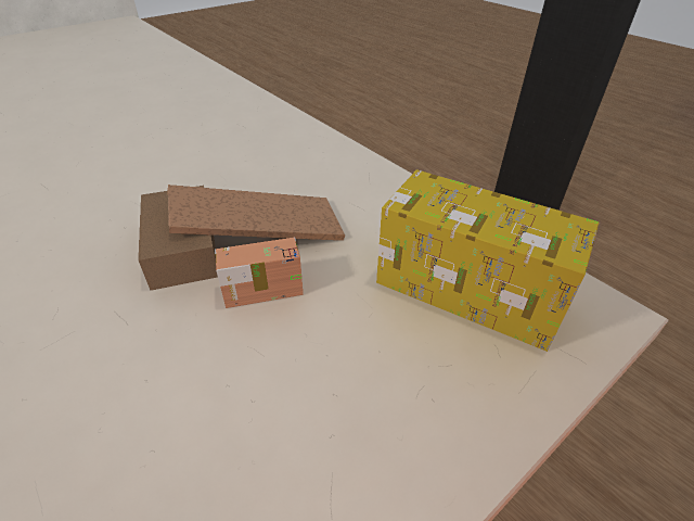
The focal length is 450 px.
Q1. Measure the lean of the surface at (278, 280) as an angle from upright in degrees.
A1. approximately 0°

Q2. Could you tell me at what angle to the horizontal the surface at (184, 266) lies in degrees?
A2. approximately 90°

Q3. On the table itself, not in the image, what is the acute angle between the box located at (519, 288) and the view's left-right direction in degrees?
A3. approximately 30°

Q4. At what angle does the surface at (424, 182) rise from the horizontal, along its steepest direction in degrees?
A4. approximately 0°

